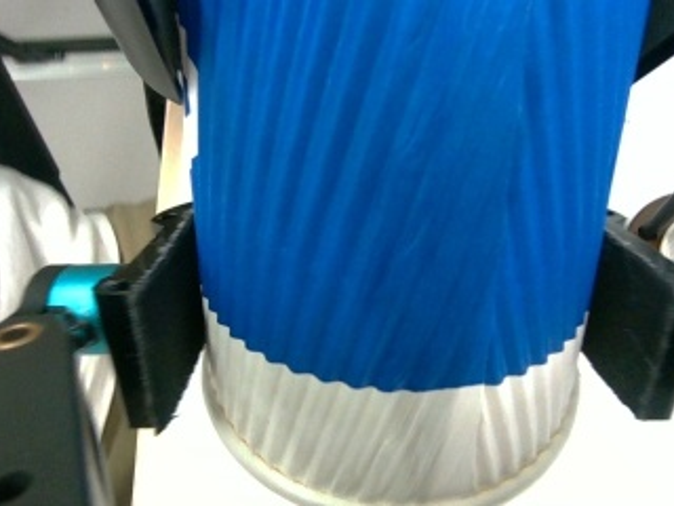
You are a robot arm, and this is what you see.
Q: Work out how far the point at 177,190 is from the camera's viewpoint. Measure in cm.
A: 24.5 centimetres.
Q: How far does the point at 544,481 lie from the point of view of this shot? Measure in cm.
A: 16.6 centimetres.
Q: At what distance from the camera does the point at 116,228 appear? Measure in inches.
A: 13.4 inches.
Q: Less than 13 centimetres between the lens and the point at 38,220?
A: No.
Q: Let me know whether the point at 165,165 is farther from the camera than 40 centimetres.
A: No.
